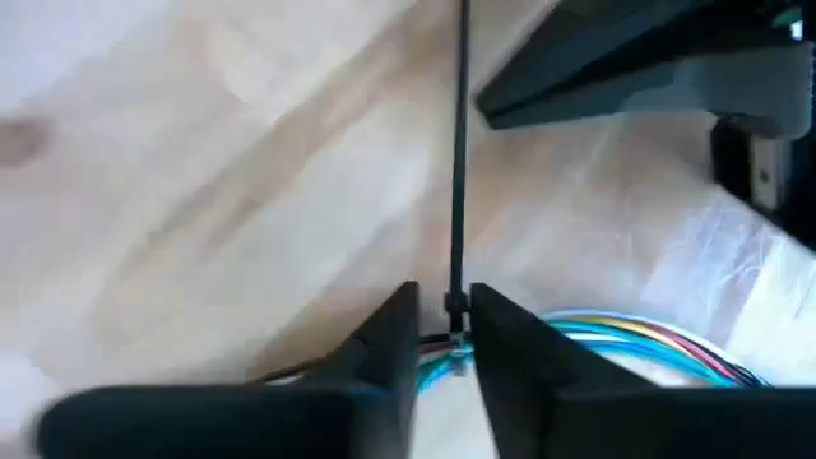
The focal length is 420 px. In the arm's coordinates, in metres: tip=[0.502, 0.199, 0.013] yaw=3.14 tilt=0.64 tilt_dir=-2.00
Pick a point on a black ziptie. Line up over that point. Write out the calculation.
Black ziptie: at (459, 142)
Where the gripper would land: (423, 304)
Gap right in the image ≈ 0.013 m
Gap up in the image ≈ 0.055 m
Image right, in the arm's axes = (cos(yaw), sin(yaw)) = (cos(3.14), sin(3.14)) = (-1.000, 0.002)
Image up, in the arm's axes = (-sin(yaw), cos(yaw)) = (-0.002, -1.000)
Move = gap right × image right + gap up × image up = 0.013 × (-1.000, 0.002) + 0.055 × (-0.002, -1.000) = (-0.013, -0.055) m
Goal = tip + move = (0.502, 0.199) + (-0.013, -0.055) = (0.489, 0.144) m
Length of the move = √((-0.013)² + (-0.055)²) = 0.057 m
Lined up already (within 0.02 m)? 0.057 ≥ 0.02, so no
